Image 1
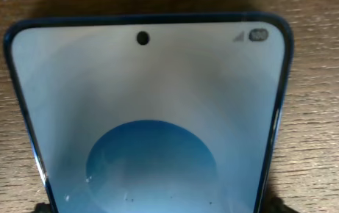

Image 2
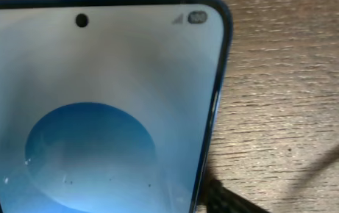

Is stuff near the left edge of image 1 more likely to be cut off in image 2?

yes

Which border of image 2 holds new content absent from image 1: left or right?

right

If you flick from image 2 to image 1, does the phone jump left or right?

right

